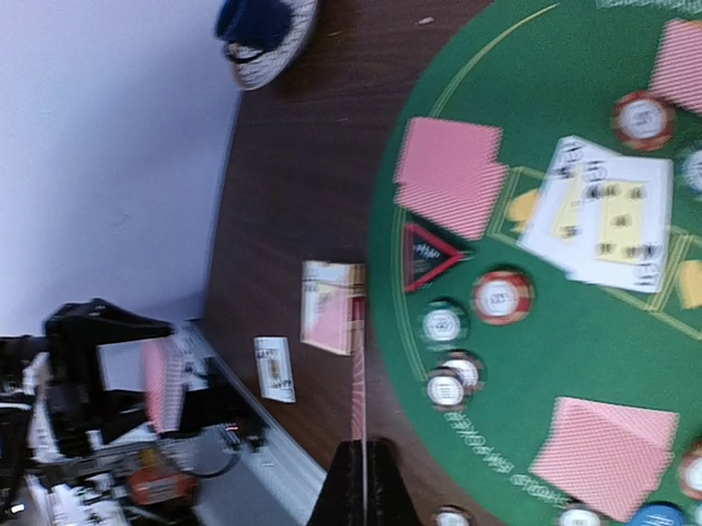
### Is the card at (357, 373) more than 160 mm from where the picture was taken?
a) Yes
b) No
a)

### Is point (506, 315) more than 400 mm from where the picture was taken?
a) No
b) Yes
a)

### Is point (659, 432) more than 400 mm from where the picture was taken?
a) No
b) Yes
a)

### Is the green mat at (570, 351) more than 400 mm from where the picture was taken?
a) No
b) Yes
a)

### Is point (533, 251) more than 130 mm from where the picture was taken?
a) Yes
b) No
a)

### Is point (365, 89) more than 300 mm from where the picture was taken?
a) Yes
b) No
a)

